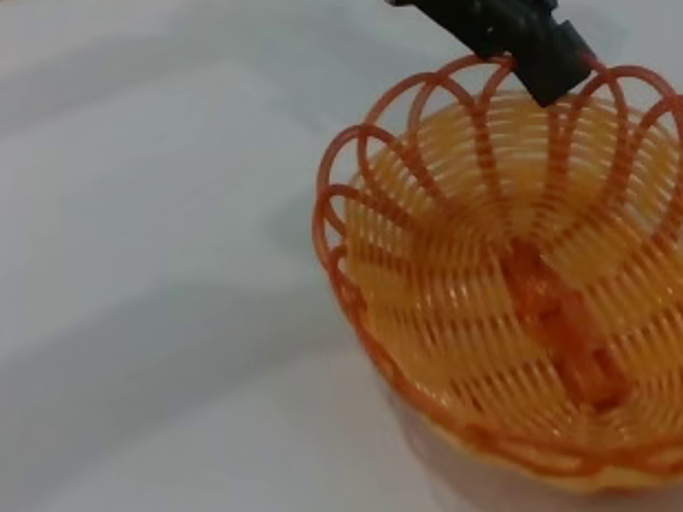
Operator: What distance separates the basket at x=572, y=286 from point x=251, y=88?
Robot: approx 23.2 cm
Operator: Checking: how far is point x=356, y=242 from my camera right now?
Robot: The depth is 43.5 cm.
Operator: distance camera the basket at x=572, y=286
Robot: It's about 42.2 cm away.
